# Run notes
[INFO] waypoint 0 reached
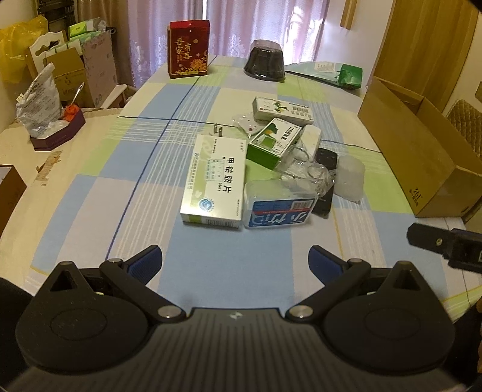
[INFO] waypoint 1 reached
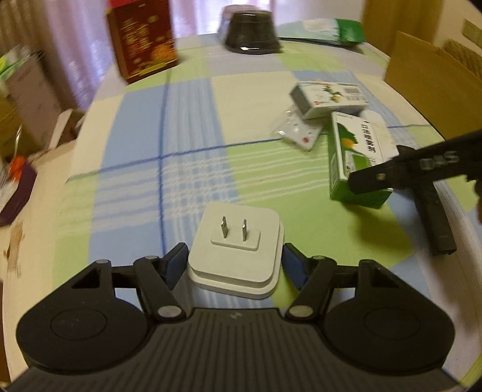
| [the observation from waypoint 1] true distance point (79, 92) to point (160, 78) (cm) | 131 |
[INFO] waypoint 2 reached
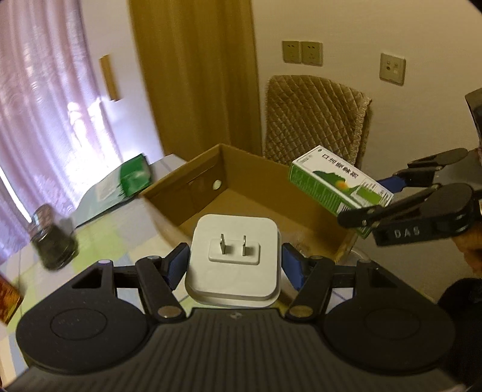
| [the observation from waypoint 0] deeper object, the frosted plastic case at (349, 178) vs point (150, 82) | point (150, 82) |
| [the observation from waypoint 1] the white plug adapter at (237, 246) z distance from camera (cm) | 14 |
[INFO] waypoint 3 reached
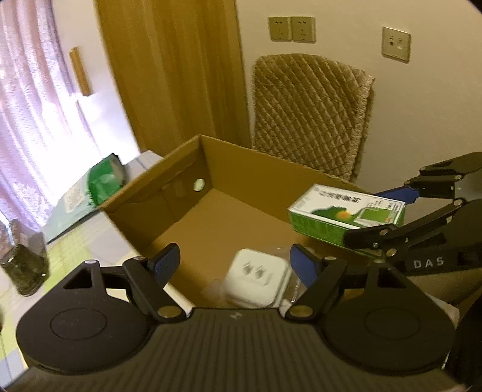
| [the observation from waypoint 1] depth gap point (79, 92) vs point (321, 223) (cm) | 95 |
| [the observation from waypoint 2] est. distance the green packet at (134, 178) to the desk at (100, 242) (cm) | 19 |
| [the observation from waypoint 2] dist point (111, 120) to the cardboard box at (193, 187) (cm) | 107 |
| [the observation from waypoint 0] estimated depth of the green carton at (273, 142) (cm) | 35 |
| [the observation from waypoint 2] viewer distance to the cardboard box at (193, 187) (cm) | 47 |
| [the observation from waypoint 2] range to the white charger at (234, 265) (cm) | 13 |
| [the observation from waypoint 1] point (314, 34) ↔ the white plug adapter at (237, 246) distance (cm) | 58 |
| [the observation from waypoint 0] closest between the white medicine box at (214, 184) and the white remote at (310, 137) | white medicine box |
